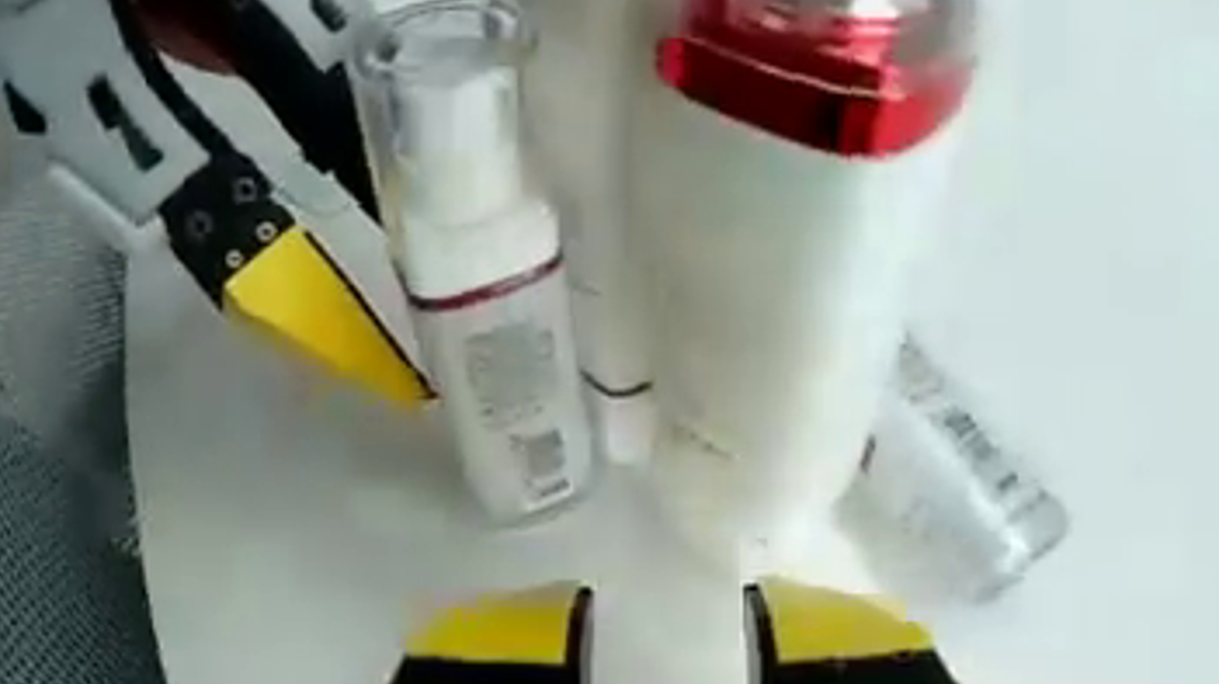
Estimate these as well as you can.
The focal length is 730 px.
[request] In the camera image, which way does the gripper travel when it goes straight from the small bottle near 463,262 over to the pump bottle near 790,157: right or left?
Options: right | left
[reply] right
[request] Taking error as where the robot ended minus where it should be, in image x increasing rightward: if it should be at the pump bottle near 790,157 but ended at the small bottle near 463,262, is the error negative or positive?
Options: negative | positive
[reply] negative
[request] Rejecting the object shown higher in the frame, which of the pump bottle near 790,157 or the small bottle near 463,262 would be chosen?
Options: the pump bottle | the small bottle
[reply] the small bottle
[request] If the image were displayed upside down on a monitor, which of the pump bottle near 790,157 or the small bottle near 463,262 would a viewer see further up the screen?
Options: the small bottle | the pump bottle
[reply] the small bottle
